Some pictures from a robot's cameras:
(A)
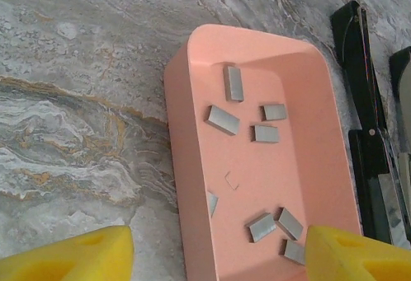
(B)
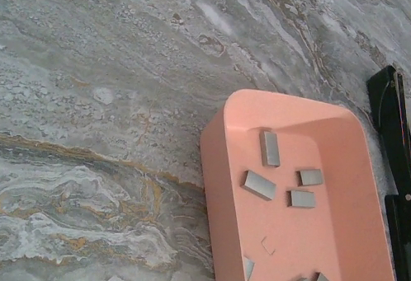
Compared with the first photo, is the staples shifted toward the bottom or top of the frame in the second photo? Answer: bottom
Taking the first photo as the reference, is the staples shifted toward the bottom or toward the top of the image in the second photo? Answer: toward the bottom
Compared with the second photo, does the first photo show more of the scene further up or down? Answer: down
